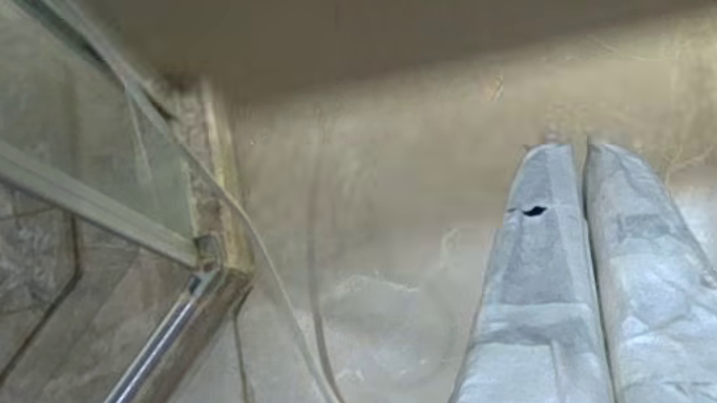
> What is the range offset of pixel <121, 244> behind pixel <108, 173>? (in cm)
14.9 cm
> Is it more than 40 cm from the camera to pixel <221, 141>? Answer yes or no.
Yes
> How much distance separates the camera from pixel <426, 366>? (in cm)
69.2 cm
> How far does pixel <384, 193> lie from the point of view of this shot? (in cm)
73.6 cm
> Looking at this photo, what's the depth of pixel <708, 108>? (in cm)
70.2 cm
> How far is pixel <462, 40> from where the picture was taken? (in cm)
73.1 cm
